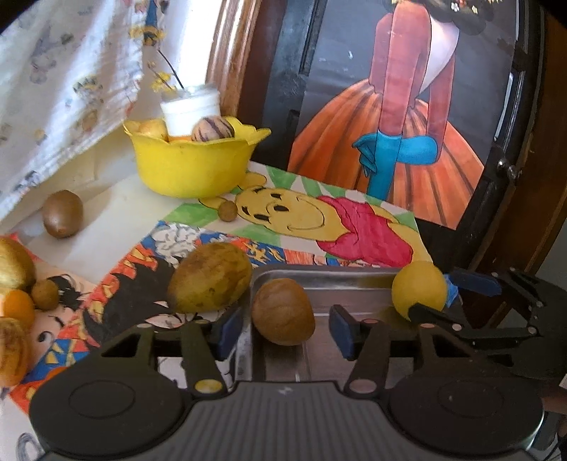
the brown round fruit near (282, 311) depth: 6.8 inches
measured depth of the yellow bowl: 11.5 inches
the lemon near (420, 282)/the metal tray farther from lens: the metal tray
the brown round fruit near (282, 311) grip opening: 1.7 inches
